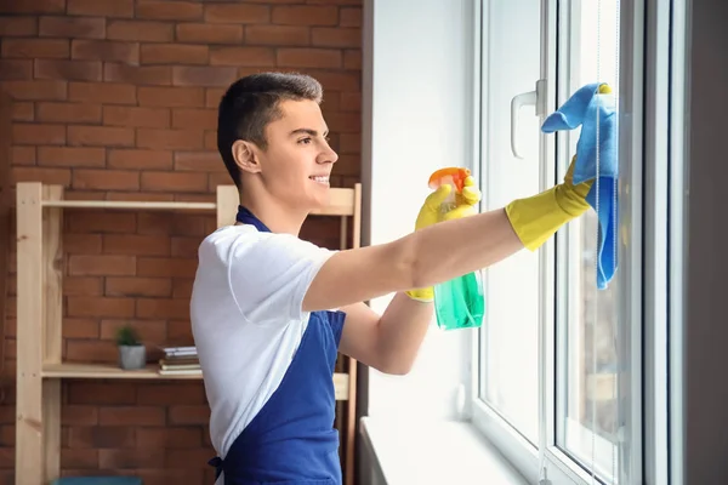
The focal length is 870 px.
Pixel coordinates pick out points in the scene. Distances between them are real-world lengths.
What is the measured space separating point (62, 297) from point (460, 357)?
1495 mm

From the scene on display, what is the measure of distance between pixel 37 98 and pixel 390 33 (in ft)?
4.65

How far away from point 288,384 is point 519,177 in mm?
1000

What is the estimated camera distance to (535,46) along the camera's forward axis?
2115 mm

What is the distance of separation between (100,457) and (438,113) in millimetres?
1761

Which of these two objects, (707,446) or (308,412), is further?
(308,412)

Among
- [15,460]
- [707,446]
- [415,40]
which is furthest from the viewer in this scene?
[15,460]

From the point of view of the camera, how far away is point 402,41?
99.0 inches

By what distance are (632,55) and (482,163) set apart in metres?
1.31

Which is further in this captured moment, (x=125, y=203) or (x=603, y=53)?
(x=125, y=203)

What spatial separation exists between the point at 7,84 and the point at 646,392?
2713 millimetres

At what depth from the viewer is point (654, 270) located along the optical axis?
1.11 metres

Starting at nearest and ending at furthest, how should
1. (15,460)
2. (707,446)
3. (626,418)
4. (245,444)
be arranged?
(707,446), (626,418), (245,444), (15,460)

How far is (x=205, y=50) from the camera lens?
317cm

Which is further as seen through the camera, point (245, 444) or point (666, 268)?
point (245, 444)

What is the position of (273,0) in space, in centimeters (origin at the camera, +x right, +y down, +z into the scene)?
(-33, -89, 318)

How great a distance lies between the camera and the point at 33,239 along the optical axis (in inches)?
109

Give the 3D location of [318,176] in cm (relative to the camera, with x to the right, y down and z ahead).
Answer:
(-8, -11, 149)

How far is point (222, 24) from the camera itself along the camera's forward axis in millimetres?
3176

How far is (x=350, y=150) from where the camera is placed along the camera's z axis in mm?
3180

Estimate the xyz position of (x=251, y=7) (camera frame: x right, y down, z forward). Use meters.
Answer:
(-0.41, -0.86, 3.18)

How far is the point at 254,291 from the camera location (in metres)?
1.23

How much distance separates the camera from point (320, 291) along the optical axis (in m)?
1.16
